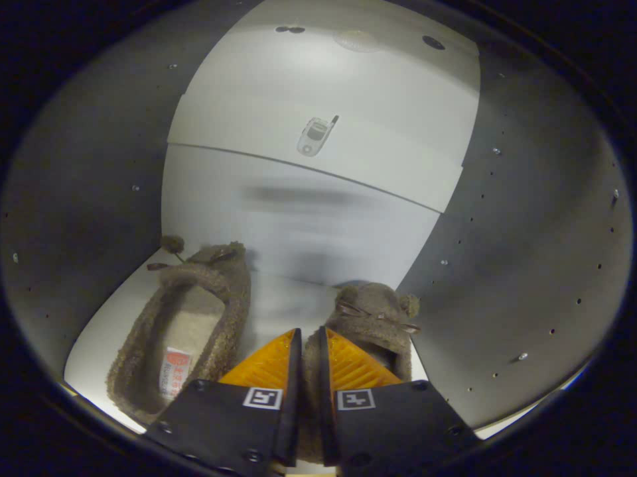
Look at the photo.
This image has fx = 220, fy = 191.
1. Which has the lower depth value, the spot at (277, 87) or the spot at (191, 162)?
The spot at (277, 87)
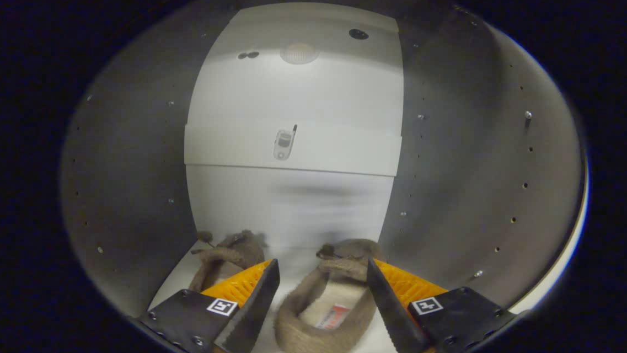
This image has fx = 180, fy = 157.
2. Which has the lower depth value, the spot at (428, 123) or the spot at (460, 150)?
The spot at (460, 150)
